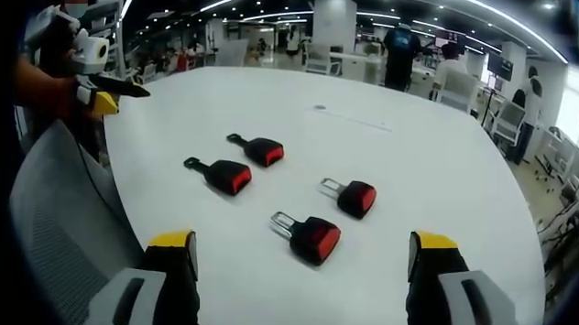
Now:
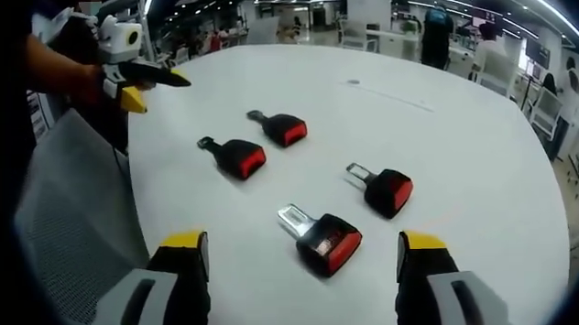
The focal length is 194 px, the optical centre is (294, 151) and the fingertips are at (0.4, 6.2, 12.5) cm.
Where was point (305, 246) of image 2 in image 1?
[297, 241]
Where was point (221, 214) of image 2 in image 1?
[217, 224]
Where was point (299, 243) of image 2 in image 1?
[291, 240]
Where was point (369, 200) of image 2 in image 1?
[342, 206]
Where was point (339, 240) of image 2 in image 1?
[324, 235]
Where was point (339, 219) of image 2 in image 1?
[322, 220]
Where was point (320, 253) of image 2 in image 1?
[310, 245]
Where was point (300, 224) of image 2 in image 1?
[288, 227]
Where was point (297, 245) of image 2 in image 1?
[290, 243]
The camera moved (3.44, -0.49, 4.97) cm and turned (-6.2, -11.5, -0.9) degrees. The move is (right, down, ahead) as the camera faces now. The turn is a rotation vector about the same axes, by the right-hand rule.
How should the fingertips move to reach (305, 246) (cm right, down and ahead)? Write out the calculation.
Same point in image 1: (297, 241)
Lens distortion: small
Corrected for the turn = (297, 241) rotated by (6.2, 11.5, 0.9) degrees = (334, 219)
Shift in x = 334 - 305 = 29 px
Pixels from centre = 334 - 294 = 40 px
Depth = (focal length · move right - pixels from centre · move ahead) / shift = (194 · 3.44 - 40 · 4.97) / 29 = (667.36 - 198.8) / 29 = 468.56 / 29 = 16.2 cm
Right of the camera ≈ 1.0 cm
Down from the camera ≈ 8.7 cm
From the fingertips = (right, down, depth) - fingertips = (1.0, 8.7, 16.2) - (0.4, 6.2, 12.5) = (0.6, 2.5, 3.7) cm
Between the fingers? no
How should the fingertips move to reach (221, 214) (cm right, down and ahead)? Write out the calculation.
Same point in image 1: (217, 224)
Lens distortion: large, but it mostly cancels out here
Corrected for the turn = (217, 224) rotated by (6.2, 11.5, 0.9) degrees = (260, 197)
Shift in x = 260 - 221 = 39 px
Pixels from centre = 260 - 294 = -34 px
Depth = (focal length · move right - pixels from centre · move ahead) / shift = (194 · 3.44 - (-34) · 4.97) / 39 = (667.36 - (-168.98)) / 39 = 836.34 / 39 = 21.4 cm
Right of the camera ≈ -8.8 cm
Down from the camera ≈ 7.6 cm
From the fingertips = (right, down, depth) - fingertips = (-8.8, 7.6, 21.4) - (0.4, 6.2, 12.5) = (-9.2, 1.4, 8.9) cm
Between the fingers? no
